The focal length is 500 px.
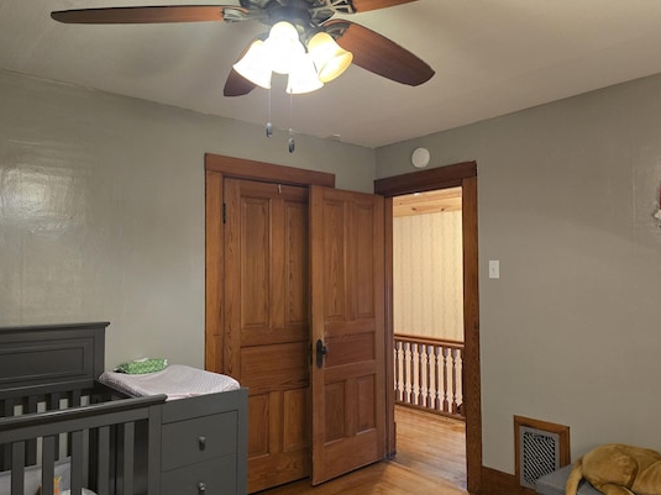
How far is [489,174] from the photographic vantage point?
318cm

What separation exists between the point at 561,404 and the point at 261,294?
191cm

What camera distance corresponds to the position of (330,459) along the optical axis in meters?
3.36

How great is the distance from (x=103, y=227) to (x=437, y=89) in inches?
75.0

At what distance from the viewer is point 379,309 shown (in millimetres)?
3764

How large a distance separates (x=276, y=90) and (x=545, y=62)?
133 centimetres

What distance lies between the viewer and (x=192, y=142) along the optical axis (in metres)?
2.97

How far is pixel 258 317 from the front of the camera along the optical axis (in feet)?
10.7

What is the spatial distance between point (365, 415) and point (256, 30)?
270 centimetres

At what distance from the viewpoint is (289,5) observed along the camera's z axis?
1.41 metres

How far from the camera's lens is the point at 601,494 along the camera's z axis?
2.20 metres

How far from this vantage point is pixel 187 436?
213 cm

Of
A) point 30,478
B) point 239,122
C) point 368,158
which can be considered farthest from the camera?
point 368,158

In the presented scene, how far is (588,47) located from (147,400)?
7.80 feet

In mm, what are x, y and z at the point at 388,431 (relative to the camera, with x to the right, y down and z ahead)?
(447, 1419, 3798)

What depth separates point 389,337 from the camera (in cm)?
388

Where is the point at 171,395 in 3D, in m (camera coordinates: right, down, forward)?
(-0.68, 0.63, 2.11)

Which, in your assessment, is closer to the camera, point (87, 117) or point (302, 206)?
point (87, 117)

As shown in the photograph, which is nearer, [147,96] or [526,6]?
[526,6]

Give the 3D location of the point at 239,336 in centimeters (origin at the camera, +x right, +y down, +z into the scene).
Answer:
(-58, 56, 314)

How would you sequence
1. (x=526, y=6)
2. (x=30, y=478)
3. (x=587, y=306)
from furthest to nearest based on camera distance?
(x=587, y=306), (x=30, y=478), (x=526, y=6)

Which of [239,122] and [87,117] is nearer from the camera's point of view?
[87,117]

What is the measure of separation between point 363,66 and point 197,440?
1675mm
